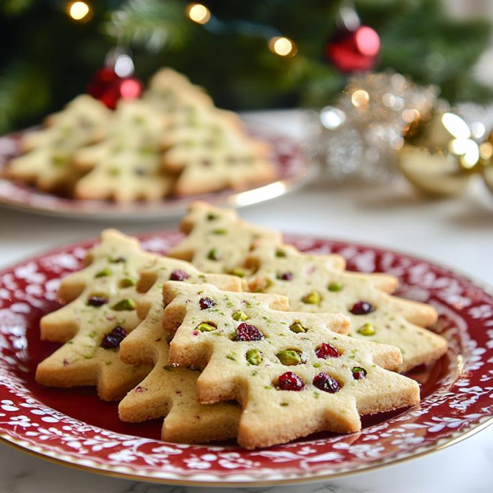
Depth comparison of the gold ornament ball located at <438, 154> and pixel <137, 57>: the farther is pixel <137, 57>.
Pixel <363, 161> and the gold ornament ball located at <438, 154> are 7.7 cm apart.
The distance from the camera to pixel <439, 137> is 93.7 cm.
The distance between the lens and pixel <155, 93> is 104.1 cm.
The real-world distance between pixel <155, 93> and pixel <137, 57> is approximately 12.3 cm.
